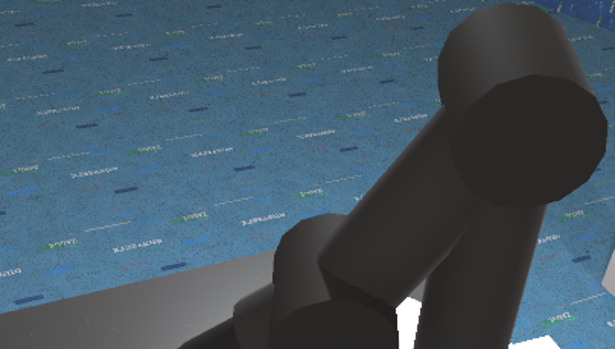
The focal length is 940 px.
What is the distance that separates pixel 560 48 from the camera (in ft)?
1.97

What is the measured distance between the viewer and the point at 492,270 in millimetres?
658

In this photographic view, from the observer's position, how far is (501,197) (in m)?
0.60

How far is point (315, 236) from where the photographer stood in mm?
722
